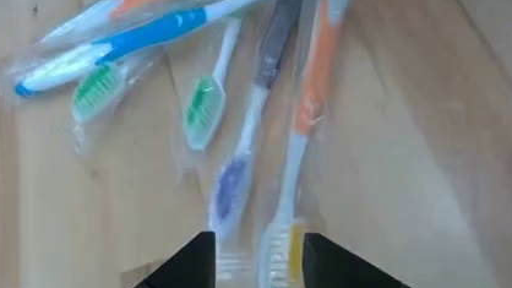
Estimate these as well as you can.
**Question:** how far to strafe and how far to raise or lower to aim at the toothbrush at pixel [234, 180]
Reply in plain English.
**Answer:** Move 0.006 m left and 0.003 m up to align with the toothbrush at pixel [234, 180].

